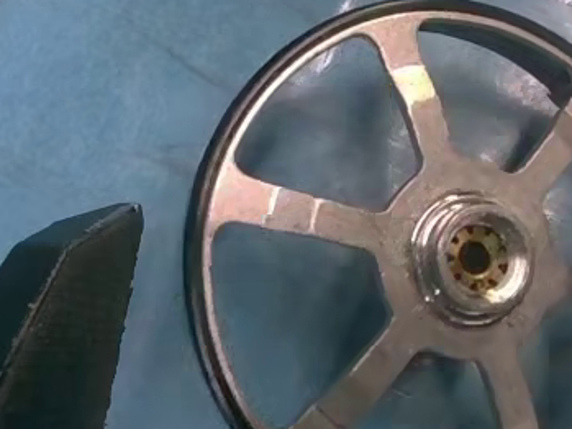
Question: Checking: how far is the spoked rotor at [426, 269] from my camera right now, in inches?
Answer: 4

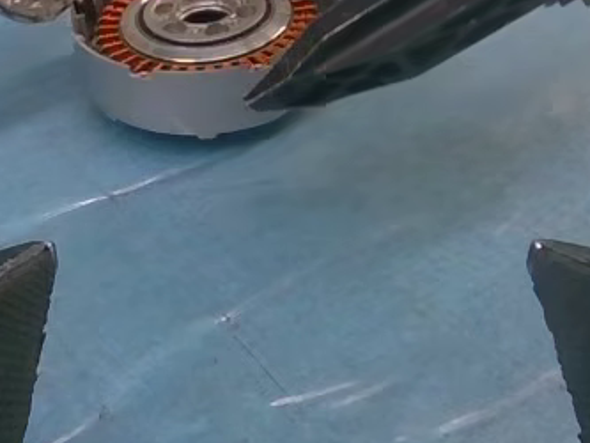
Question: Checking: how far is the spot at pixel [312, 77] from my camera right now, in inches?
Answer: 7

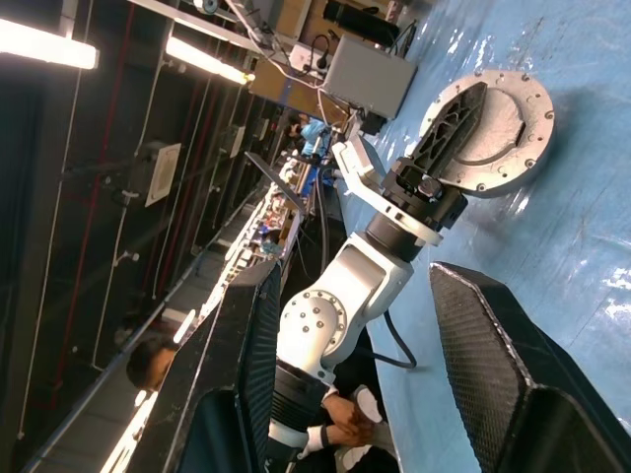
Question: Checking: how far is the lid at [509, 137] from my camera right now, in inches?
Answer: 10

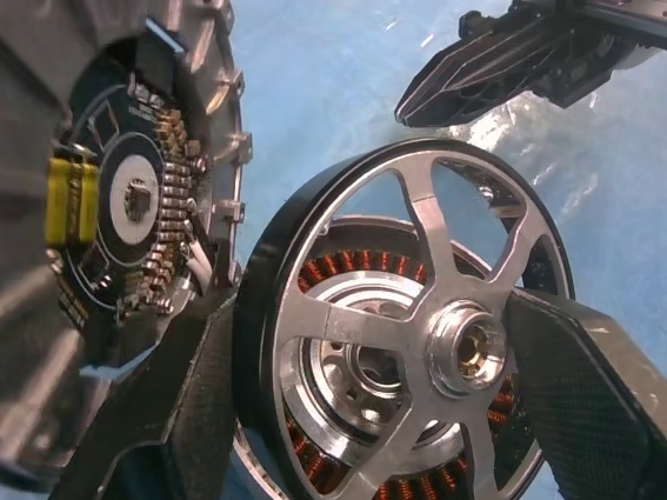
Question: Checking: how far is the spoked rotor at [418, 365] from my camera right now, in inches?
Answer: 4

